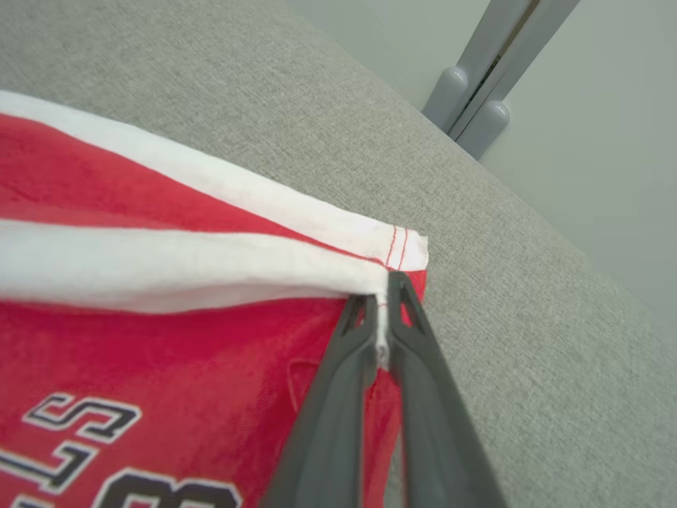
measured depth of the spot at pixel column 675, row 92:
28.7cm
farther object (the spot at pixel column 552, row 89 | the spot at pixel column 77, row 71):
the spot at pixel column 552, row 89
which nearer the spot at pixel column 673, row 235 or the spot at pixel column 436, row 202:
the spot at pixel column 436, row 202
